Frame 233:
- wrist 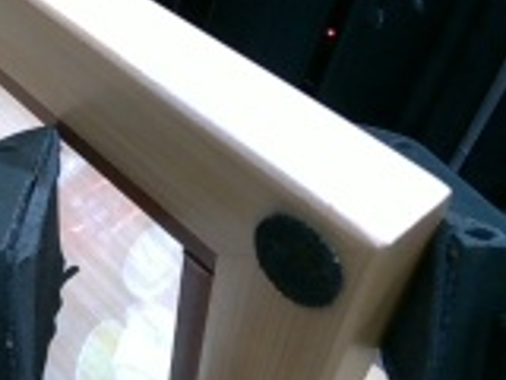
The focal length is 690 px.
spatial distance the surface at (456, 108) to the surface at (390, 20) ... 0.62 m.
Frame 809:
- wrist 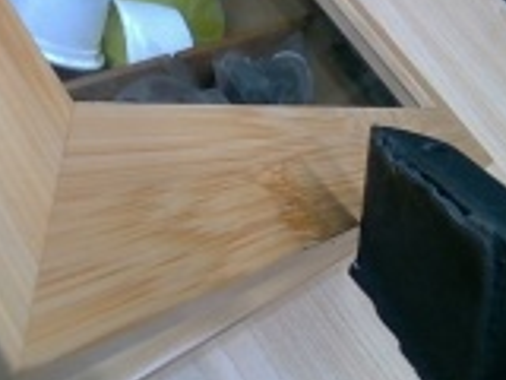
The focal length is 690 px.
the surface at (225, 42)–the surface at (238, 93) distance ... 0.02 m.
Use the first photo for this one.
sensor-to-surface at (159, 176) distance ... 0.08 m.
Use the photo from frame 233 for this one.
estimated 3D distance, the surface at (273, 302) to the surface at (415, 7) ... 1.64 m.
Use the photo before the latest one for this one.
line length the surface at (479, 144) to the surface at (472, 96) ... 0.14 m.
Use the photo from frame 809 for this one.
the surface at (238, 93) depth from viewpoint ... 0.22 m.
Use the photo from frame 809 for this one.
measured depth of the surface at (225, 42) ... 0.23 m.
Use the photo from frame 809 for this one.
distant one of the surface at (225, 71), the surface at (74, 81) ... The surface at (225, 71).
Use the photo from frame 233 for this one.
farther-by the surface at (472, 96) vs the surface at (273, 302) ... 2.07 m.
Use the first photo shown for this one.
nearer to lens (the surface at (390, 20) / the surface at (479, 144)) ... The surface at (390, 20).
